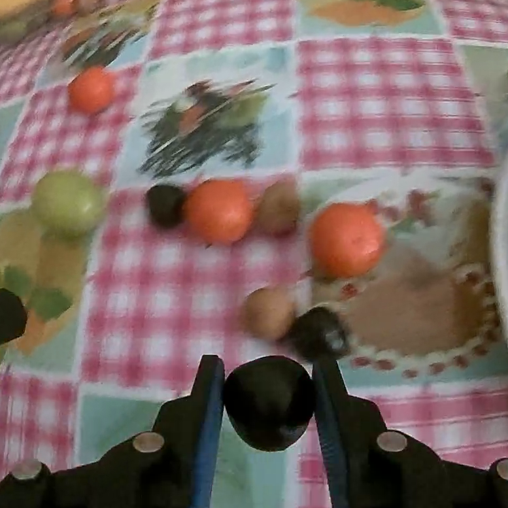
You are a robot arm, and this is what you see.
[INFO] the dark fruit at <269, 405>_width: 2.6 cm
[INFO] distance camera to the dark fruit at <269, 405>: 10.0 cm
